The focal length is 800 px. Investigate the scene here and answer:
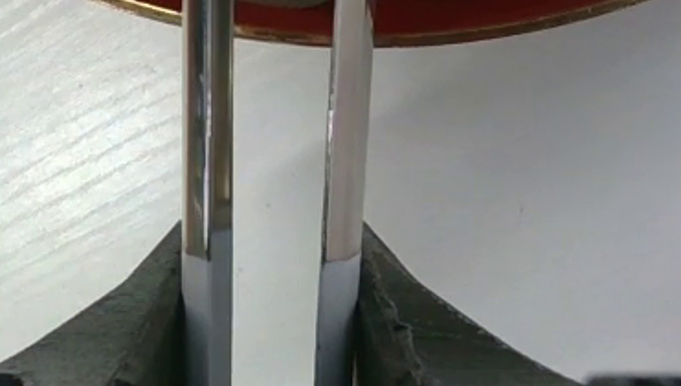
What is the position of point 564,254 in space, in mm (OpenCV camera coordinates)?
(55, 15, 204)

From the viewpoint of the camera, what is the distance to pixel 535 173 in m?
0.195

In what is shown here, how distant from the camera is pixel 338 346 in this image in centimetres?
11.0

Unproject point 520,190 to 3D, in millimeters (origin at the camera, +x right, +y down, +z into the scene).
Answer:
(43, -1, 196)

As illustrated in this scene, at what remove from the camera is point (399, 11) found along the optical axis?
0.507ft

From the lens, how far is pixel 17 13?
0.171 metres

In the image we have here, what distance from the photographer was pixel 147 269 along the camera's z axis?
0.114 metres

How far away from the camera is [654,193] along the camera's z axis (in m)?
0.199

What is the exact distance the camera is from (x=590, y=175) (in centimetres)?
19.5

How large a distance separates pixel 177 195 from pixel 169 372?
0.343 feet

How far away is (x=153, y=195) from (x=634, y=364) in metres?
0.134

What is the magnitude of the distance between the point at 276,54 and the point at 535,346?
10.4 centimetres

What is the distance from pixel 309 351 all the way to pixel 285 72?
0.077 meters

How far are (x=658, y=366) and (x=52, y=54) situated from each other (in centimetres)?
17.5

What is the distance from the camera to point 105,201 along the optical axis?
191 mm

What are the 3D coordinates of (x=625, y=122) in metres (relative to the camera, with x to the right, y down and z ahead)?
(0.066, -0.017, 0.190)

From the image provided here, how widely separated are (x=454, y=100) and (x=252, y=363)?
0.088m

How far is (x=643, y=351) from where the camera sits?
0.218 m
